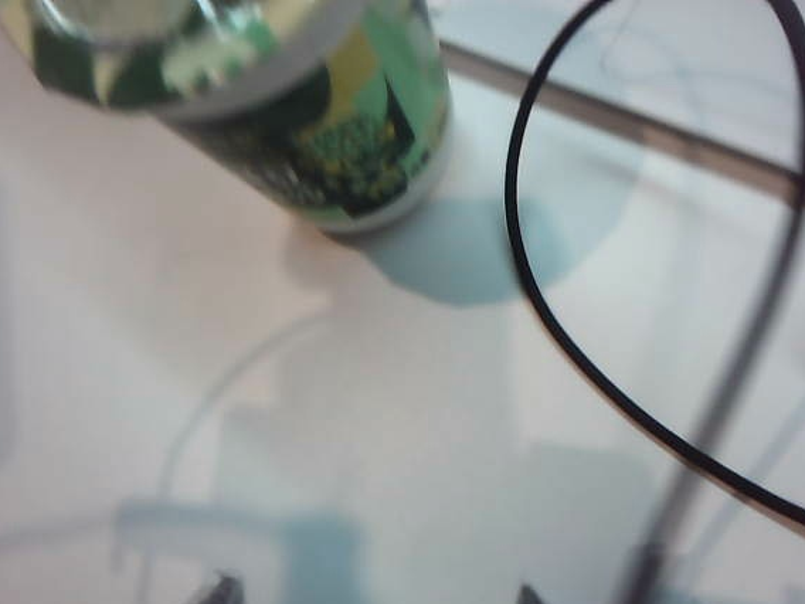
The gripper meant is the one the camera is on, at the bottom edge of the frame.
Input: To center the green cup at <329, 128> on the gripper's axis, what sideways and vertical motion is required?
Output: It's 1.6 cm to the left and 4.7 cm up.
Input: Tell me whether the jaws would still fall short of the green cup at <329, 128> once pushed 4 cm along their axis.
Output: yes
